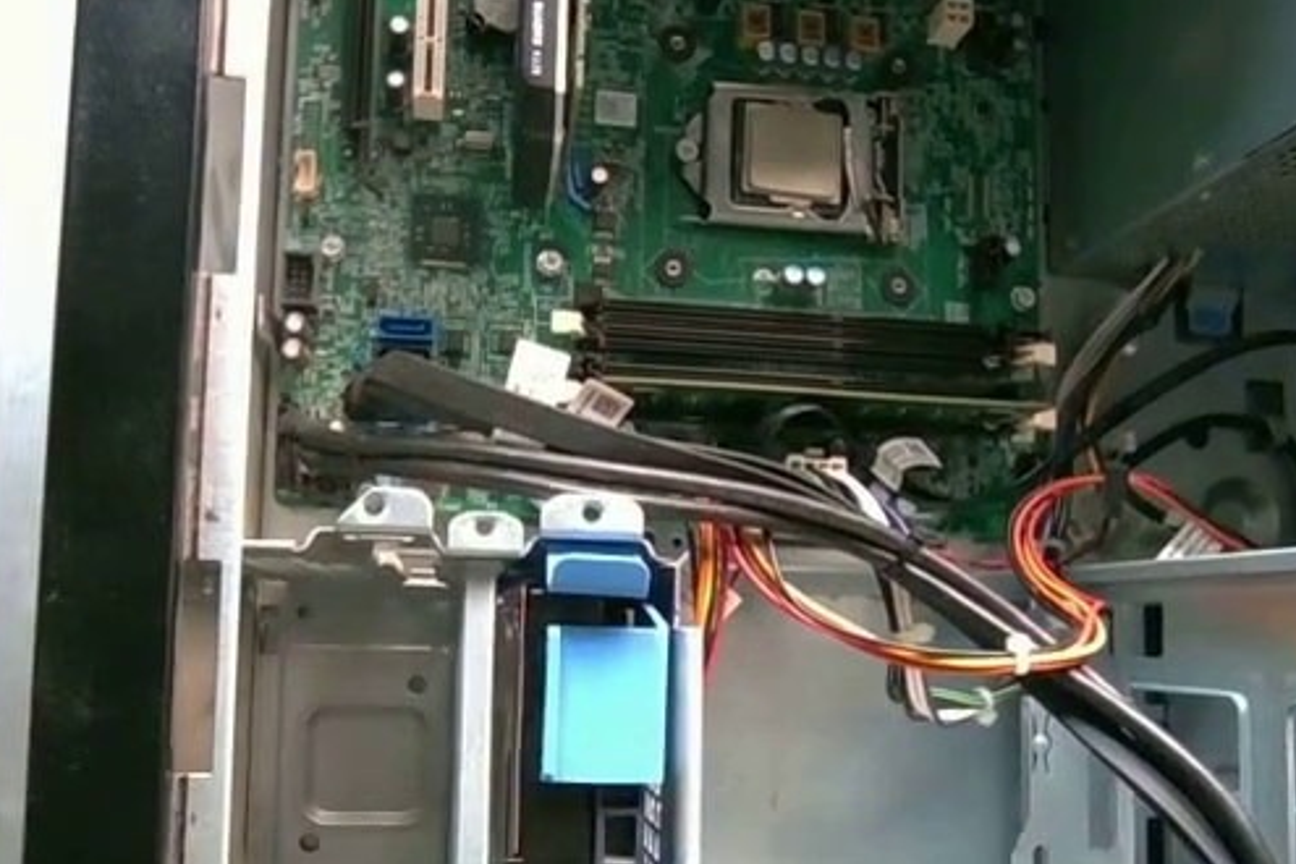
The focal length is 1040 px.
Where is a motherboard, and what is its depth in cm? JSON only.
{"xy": [710, 153], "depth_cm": 32.6}
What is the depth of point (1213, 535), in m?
0.297
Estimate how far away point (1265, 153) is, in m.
0.263
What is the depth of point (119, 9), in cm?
15.2
